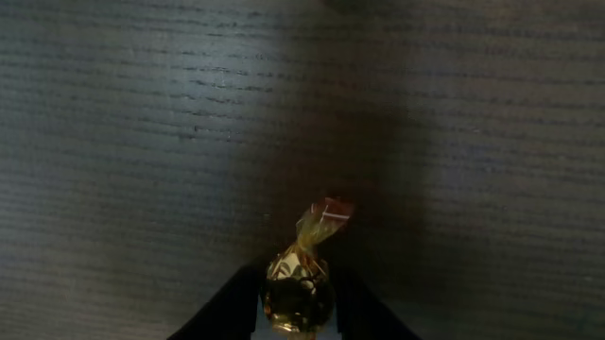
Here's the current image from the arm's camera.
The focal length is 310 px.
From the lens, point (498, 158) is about 3.4 inches away.
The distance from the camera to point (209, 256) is 3.9 inches.
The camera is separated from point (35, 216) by 3.9 inches.
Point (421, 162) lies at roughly 3.4 inches from the camera.
